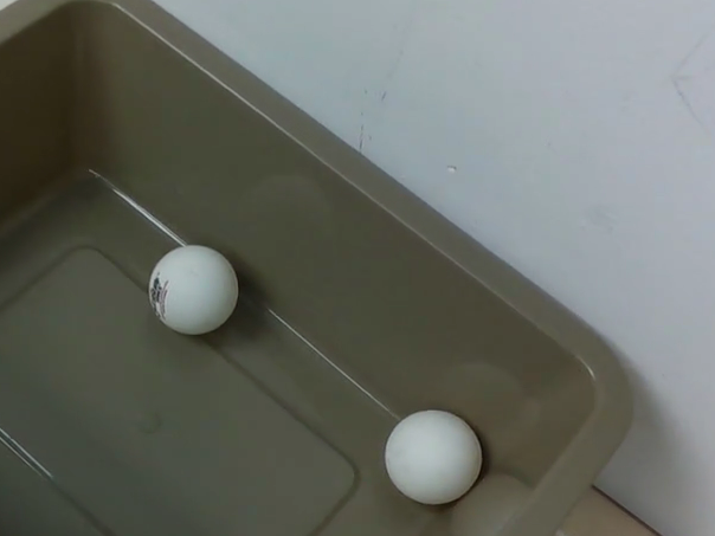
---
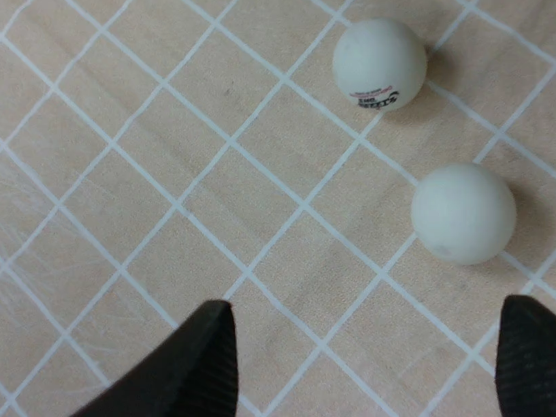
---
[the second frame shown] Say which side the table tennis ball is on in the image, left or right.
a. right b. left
a. right
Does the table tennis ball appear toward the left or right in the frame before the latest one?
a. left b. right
a. left
